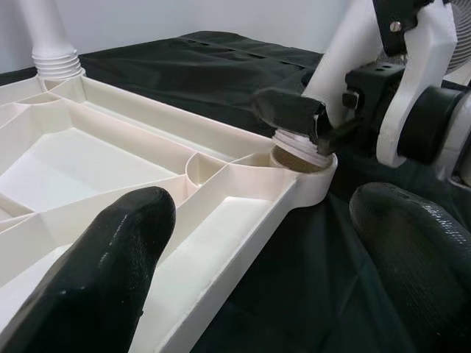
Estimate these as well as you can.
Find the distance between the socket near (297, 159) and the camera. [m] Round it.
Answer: approximately 0.24 m
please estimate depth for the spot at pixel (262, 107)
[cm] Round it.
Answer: approximately 23 cm
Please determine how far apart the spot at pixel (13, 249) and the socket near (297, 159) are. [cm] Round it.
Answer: approximately 19 cm
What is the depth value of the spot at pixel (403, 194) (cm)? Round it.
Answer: approximately 8 cm
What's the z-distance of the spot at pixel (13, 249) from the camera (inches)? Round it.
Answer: approximately 7 in
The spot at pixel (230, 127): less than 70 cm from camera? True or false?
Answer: true
